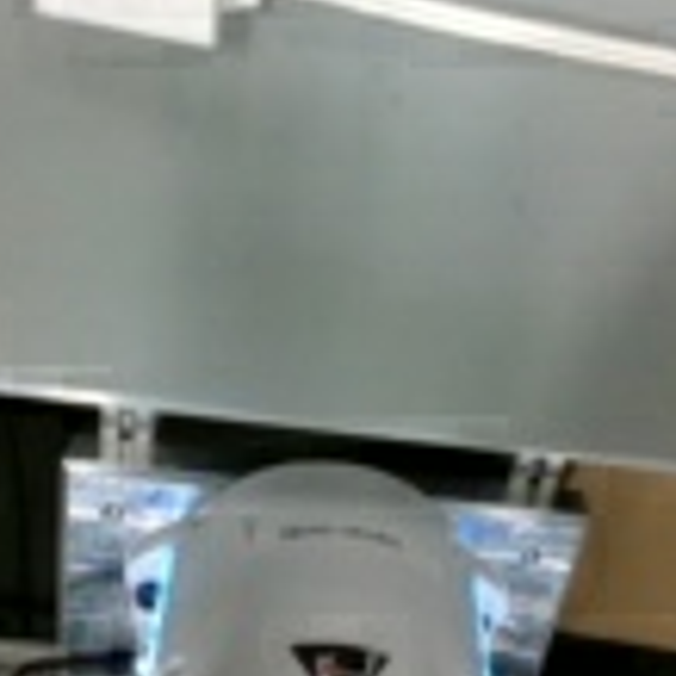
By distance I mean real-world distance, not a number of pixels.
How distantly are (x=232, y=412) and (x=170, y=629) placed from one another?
0.130m

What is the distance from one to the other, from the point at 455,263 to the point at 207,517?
204 mm

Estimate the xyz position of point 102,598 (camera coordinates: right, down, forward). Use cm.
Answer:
(-11.6, 12.9, 46.6)

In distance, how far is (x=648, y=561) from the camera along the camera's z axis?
1.128 metres

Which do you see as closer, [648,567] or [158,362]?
[158,362]

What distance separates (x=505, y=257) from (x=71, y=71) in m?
0.130

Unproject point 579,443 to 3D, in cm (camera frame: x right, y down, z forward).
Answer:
(8.0, 3.5, 30.8)

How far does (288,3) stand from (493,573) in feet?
1.015

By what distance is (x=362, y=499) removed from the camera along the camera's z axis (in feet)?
1.370

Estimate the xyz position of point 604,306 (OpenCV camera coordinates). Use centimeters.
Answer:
(8.1, -0.9, 28.5)

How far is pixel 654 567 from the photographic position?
1131 millimetres

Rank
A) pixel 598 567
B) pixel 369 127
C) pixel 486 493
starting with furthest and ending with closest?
pixel 598 567, pixel 486 493, pixel 369 127

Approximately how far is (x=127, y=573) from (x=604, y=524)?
0.784 metres

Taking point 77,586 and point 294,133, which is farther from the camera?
point 77,586

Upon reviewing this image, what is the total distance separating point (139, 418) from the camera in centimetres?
44.7

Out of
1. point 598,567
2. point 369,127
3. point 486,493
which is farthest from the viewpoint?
point 598,567

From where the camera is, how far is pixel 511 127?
0.261 metres

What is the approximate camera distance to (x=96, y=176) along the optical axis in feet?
0.878

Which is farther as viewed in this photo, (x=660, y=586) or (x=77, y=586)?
(x=660, y=586)

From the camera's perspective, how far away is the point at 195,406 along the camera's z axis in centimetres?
30.2

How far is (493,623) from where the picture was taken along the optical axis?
471 millimetres

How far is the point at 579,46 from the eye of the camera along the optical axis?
0.246 metres

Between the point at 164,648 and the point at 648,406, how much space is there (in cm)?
21.4
